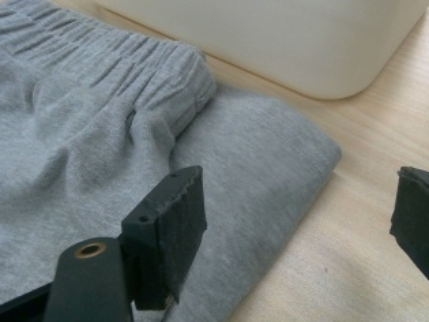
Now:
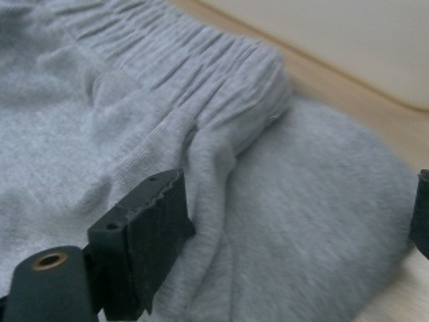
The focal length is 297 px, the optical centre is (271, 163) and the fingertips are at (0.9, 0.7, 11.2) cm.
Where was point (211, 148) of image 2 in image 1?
[148, 122]
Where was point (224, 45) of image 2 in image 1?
[150, 46]
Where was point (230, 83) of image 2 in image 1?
[159, 74]
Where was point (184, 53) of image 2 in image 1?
[116, 56]
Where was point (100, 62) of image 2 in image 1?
[37, 70]
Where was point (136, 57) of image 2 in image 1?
[72, 64]
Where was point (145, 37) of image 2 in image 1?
[78, 47]
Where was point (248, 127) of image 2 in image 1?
[179, 107]
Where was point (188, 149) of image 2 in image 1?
[130, 127]
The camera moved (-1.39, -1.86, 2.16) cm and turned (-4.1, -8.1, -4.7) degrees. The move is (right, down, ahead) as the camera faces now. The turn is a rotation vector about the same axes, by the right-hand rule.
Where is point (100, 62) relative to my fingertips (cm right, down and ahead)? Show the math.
In image 1: (37, 70)
Lens distortion: small
Without the rotation = (37, 70) rotated by (4.1, 8.1, 4.7) degrees = (102, 40)
Shift in y = 40 - 62 = -22 px
Pixels from centre = 40 - 163 = -123 px
Depth = (focal length * move down - pixels from centre * move ahead) / shift = (297 * (-1.86) - (-123) * 2.16) / (-22) = (-552.42 - (-265.68)) / (-22) = -286.74 / (-22) = 13.0 cm
Right of the camera = (x - centre x) * depth / focal length = (100 - 271) * 13.0 / 297 = -7.5 cm
Down from the camera = (y - centre y) * depth / focal length = (62 - 163) * 13.0 / 297 = -4.4 cm
From the fingertips = (right, down, depth) - fingertips = (-7.5, -4.4, 13.0) - (0.9, 0.7, 11.2) = (-8.4, -5.1, 1.8) cm
Between the fingers? no
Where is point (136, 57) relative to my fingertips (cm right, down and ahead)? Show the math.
In image 1: (72, 64)
Lens distortion: small
Without the rotation = (72, 64) rotated by (4.1, 8.1, 4.7) degrees = (132, 35)
Shift in y = 35 - 57 = -22 px
Pixels from centre = 35 - 163 = -128 px
Depth = (focal length * move down - pixels from centre * move ahead) / shift = (297 * (-1.86) - (-128) * 2.16) / (-22) = (-552.42 - (-276.48)) / (-22) = -275.94 / (-22) = 12.5 cm
Right of the camera = (x - centre x) * depth / focal length = (136 - 271) * 12.5 / 297 = -5.7 cm
Down from the camera = (y - centre y) * depth / focal length = (57 - 163) * 12.5 / 297 = -4.5 cm
From the fingertips = (right, down, depth) - fingertips = (-5.7, -4.5, 12.5) - (0.9, 0.7, 11.2) = (-6.6, -5.2, 1.3) cm
Between the fingers? no
